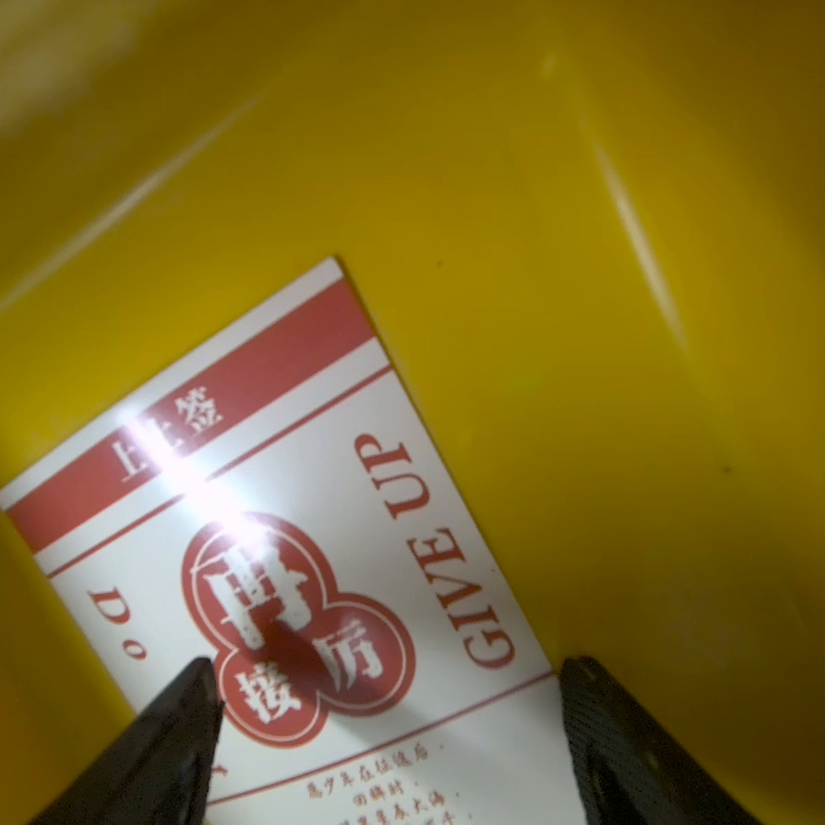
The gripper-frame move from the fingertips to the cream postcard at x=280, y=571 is three centimetres to the left, one centimetre up and one centimetre forward.
